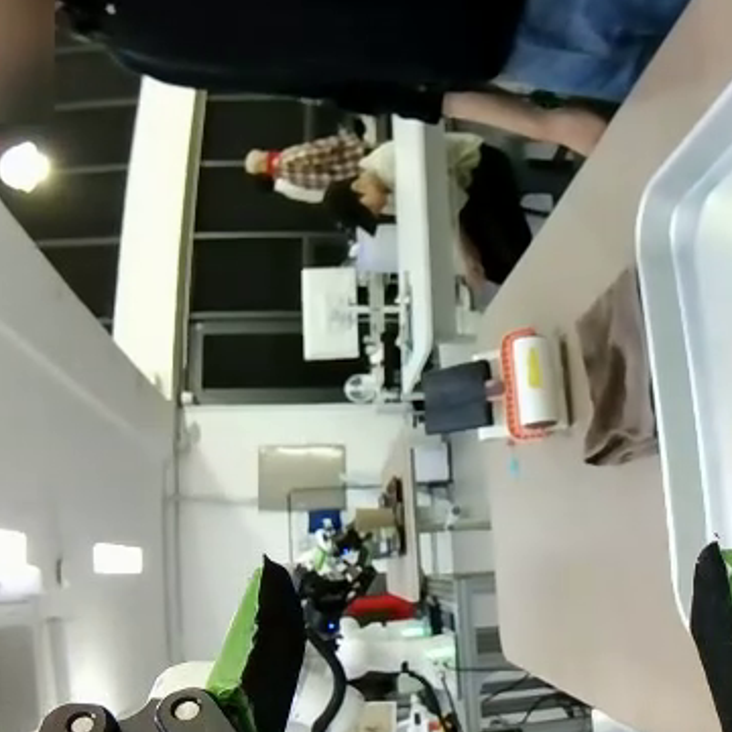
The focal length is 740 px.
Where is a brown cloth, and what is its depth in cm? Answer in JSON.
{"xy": [613, 336], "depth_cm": 67.9}
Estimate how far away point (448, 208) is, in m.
2.16
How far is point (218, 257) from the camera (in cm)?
568.6
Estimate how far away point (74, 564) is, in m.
3.40
